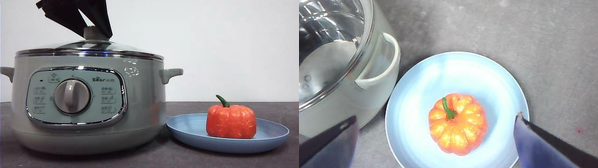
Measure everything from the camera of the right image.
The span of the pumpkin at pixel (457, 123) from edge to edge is 0.075 m.
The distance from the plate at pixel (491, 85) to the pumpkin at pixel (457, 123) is 0.101 m.
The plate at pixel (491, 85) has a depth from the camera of 0.399 m.
